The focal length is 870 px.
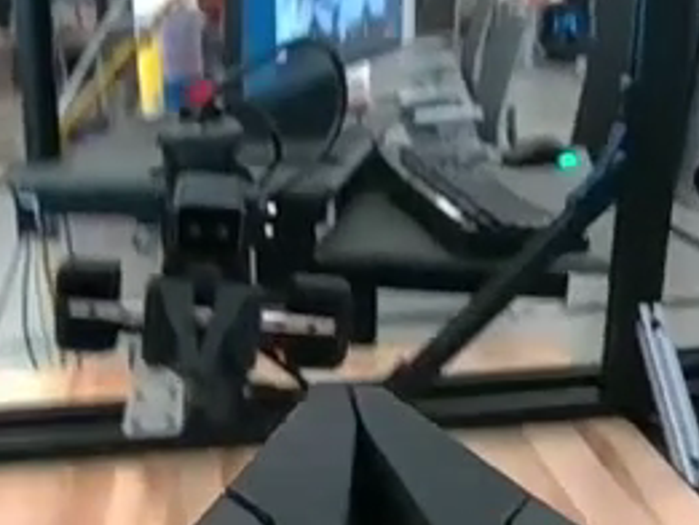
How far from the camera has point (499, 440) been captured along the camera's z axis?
83.6cm

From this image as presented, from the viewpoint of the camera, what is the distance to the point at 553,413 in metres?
0.877

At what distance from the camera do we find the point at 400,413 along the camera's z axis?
9.7 cm

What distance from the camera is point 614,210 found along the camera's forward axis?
2.551ft

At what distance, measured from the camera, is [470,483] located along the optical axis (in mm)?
78

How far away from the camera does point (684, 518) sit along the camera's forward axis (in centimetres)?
73.2

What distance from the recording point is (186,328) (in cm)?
52.8
